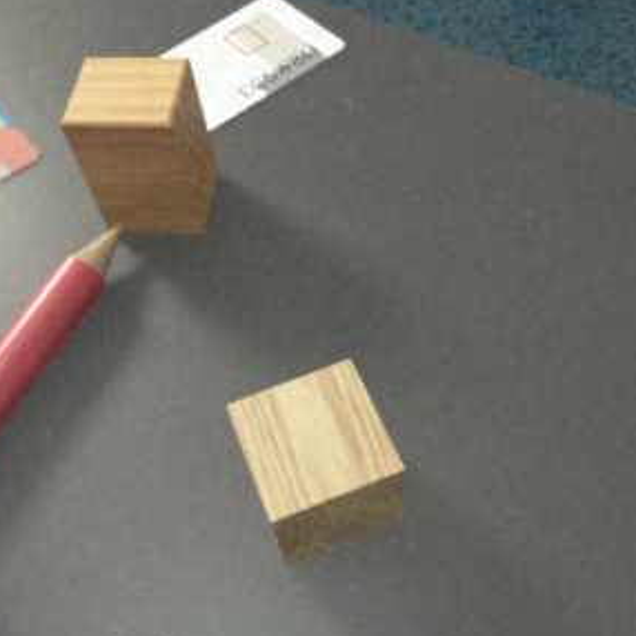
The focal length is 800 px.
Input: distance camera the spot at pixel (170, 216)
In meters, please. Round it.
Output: 0.29 m, roughly.
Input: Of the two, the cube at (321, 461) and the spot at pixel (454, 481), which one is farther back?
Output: Looks like the spot at pixel (454, 481).
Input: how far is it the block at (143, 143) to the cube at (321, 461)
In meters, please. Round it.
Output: About 0.13 m apart.
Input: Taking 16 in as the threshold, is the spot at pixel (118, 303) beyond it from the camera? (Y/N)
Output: N
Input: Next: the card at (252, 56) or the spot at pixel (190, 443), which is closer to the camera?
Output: Should be the spot at pixel (190, 443).
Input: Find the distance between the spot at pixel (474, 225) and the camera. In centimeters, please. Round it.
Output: Maybe 29 cm.
